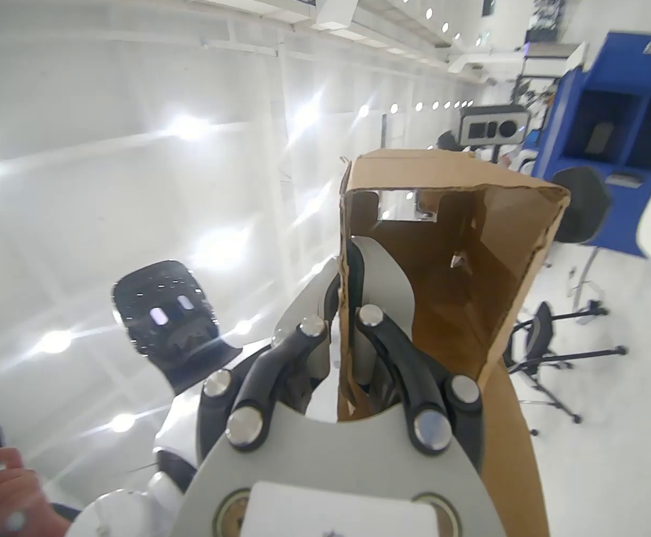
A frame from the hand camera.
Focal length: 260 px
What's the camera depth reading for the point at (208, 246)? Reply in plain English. 3.48 meters, roughly.
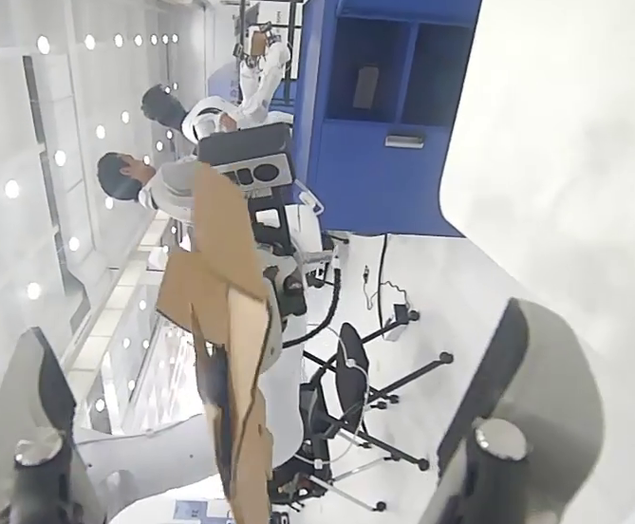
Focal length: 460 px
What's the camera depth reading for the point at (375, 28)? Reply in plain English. 1.33 meters, roughly.
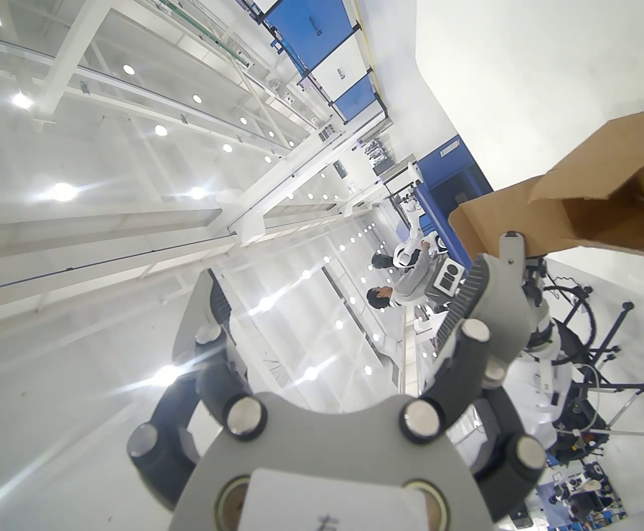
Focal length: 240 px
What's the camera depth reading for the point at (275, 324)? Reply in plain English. 4.31 meters, roughly.
